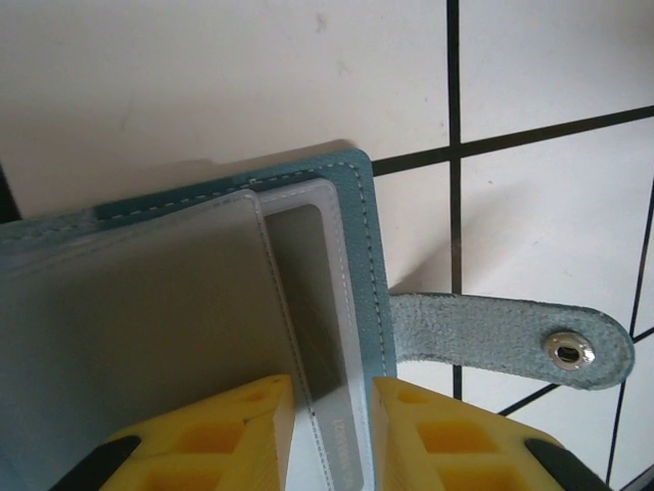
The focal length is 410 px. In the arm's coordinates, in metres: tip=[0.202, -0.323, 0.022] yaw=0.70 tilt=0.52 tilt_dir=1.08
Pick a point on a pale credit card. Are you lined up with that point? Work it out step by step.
Pale credit card: pixel (342, 451)
Spot straight below the gripper: (318, 381)
Offset right in the image ≈ 0.007 m
Offset up in the image ≈ -0.024 m
Image right, in the arm's axes = (cos(yaw), sin(yaw)) = (cos(0.70), sin(0.70)) = (0.765, 0.644)
Image up, in the arm's axes = (-sin(yaw), cos(yaw)) = (-0.644, 0.765)
Move = offset right × image right + offset up × image up = 0.007 × (0.765, 0.644) + (-0.024) × (-0.644, 0.765) = (0.021, -0.014) m
Target = tip + move = (0.202, -0.323) + (0.021, -0.014) = (0.223, -0.337) m
Distance to move = √(0.021² + (-0.014)²) = 0.025 m
Lined up (within 0.02 m)? 0.025 ≥ 0.02, so no
